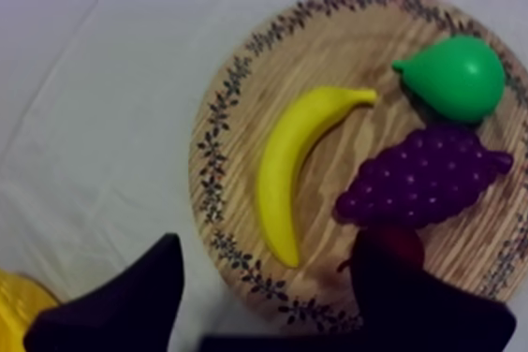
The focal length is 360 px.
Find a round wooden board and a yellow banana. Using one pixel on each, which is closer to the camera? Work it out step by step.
Round wooden board: at (214, 122), depth ≈ 32.8 cm
Yellow banana: at (286, 178), depth ≈ 28.0 cm
Depths: 28.0 < 32.8
Closer to the camera: yellow banana
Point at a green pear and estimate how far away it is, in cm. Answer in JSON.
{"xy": [459, 74], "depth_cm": 23.0}
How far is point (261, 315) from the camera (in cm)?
28.0
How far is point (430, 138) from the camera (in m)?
0.238
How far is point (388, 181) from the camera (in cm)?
24.3
